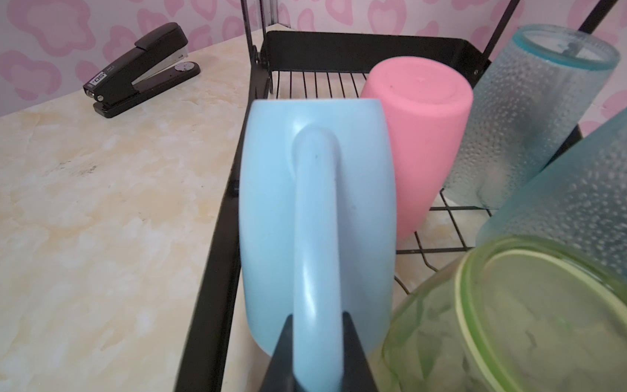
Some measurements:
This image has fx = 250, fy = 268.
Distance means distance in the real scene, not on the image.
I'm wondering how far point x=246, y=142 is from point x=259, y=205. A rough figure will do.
approx. 1 in
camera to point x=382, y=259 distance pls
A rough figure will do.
approx. 4 in
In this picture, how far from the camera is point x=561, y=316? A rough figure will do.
approx. 3 in
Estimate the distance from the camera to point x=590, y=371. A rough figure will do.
approx. 3 in
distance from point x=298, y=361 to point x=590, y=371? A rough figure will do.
approx. 3 in
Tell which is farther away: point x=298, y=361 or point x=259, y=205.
point x=259, y=205
